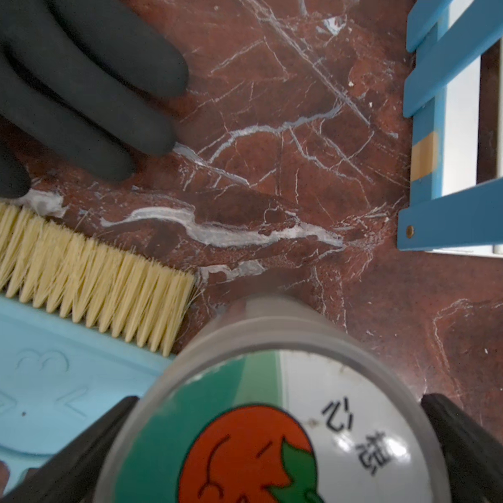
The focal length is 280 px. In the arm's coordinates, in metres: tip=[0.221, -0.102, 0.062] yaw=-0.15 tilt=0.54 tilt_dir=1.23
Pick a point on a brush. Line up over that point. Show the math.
Brush: pixel (64, 273)
Going straight down, the gripper lands at: (282, 409)
Gap right in the picture ~ -0.098 m
Gap up in the picture ~ 0.043 m
Picture right, in the arm's axes = (cos(yaw), sin(yaw)) = (cos(-0.15), sin(-0.15)) = (0.989, -0.149)
Picture up, in the arm's axes = (-sin(yaw), cos(yaw)) = (0.149, 0.989)
Move = gap right * picture right + gap up * picture up = -0.098 * (0.989, -0.149) + 0.043 * (0.149, 0.989) = (-0.091, 0.057) m
Goal = tip + move = (0.221, -0.102) + (-0.091, 0.057) = (0.130, -0.045) m
Length of the move = sqrt((-0.091)**2 + 0.057**2) = 0.107 m
Already lined up (within 0.02 m)? 0.107 >= 0.02, so no
